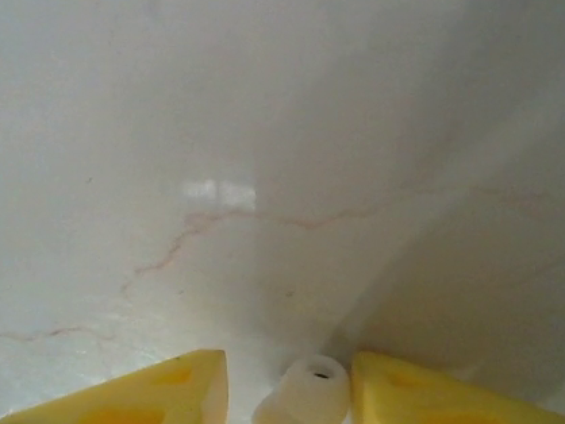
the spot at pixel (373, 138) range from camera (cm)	7.0
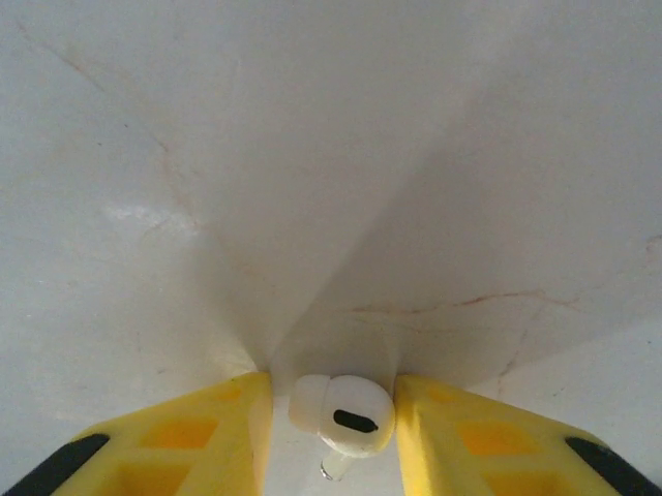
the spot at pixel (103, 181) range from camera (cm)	7.0
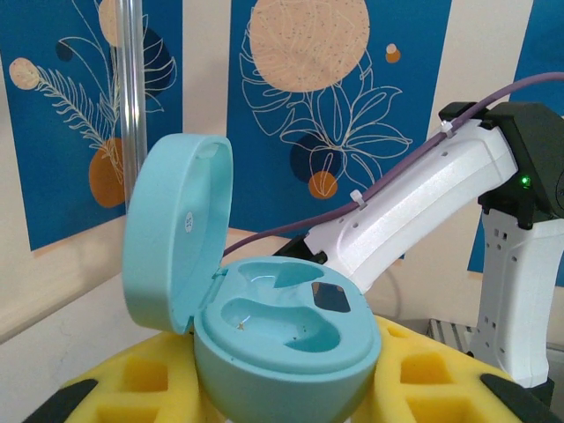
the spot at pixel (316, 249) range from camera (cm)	29.4
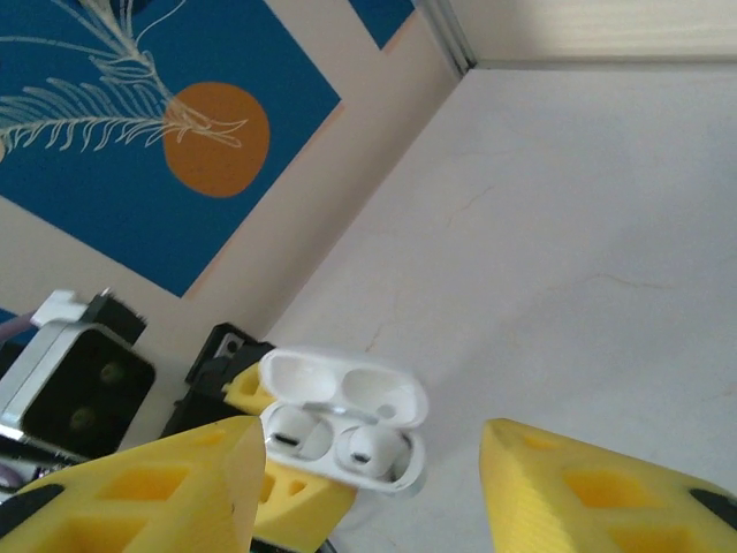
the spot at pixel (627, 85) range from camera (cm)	59.4
